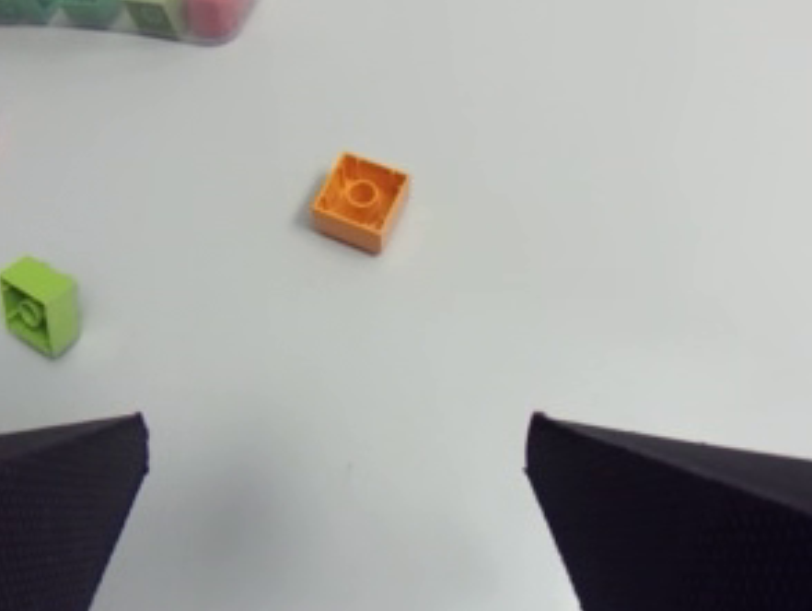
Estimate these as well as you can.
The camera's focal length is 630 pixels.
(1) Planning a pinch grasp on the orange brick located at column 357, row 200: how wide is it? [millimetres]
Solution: 35 millimetres.
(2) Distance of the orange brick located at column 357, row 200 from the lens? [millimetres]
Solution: 273 millimetres.
